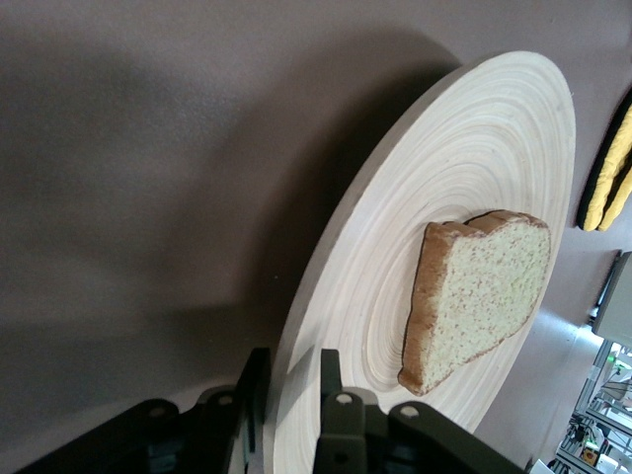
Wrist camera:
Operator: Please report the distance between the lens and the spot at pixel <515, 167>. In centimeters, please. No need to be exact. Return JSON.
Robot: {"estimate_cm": 24}
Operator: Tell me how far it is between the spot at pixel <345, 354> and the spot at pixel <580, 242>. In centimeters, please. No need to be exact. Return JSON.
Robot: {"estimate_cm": 61}
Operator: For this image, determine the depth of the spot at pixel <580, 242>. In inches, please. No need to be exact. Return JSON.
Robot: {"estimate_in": 25}
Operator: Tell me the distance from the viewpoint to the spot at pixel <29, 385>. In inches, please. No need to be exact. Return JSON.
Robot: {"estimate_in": 5}
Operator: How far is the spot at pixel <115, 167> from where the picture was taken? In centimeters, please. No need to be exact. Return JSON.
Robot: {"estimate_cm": 11}
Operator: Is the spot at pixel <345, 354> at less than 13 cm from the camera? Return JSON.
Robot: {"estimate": false}
